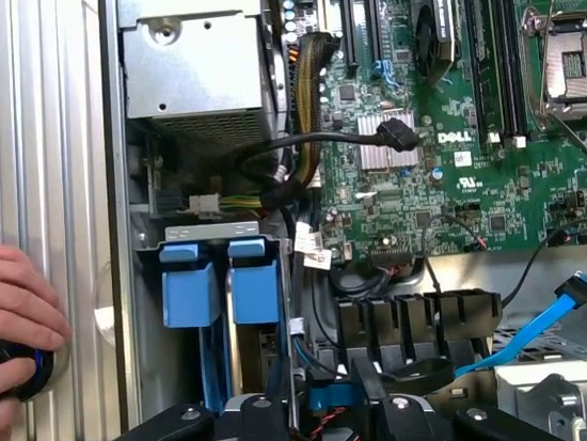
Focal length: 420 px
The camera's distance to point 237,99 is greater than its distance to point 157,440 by 105 millimetres.
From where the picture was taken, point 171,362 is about 227 millimetres away.
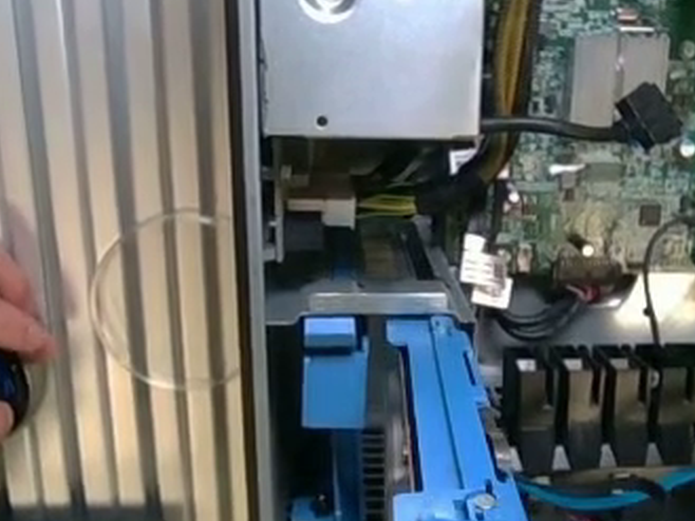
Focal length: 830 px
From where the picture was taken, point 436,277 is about 291 millimetres away.
